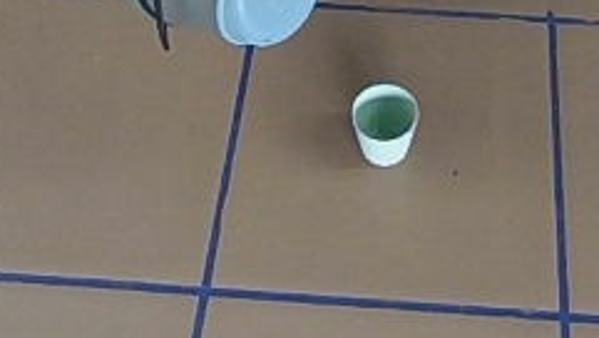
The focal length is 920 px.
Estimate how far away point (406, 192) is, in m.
1.09
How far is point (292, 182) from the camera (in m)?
1.10
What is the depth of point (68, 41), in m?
1.22
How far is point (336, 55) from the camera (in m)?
1.20
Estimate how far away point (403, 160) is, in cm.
111.5
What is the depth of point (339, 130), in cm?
113.9
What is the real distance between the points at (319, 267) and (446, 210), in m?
0.16
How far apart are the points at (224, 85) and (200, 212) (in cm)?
17.5
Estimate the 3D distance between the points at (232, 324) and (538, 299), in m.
0.34
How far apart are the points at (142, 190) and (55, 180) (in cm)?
10.7
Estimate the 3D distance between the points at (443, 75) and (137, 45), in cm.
40.3
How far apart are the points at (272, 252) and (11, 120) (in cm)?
38.0
